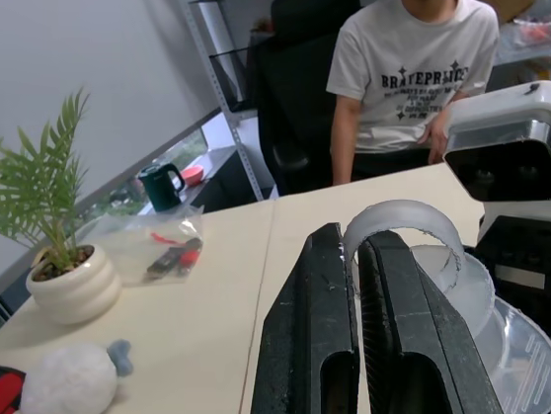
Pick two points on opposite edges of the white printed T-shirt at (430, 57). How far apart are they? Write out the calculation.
Real size ≈ 44.2 cm
Edges: (350, 97), (497, 24)
Size in the image = √((497 − 350)² + (97 − 24)²) = 164 px
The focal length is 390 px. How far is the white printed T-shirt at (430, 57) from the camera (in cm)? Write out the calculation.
Distance = focal length × real size ÷ size in the image = 390 × 44.2 ÷ 164 = 105.1 cm
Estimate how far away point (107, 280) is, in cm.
51.9
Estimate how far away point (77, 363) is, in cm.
35.4
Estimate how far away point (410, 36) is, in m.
1.038
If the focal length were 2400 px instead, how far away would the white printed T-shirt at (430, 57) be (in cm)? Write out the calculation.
Distance = focal length × real size ÷ size in the image = 2400 × 44.2 ÷ 164 = 646.8 cm
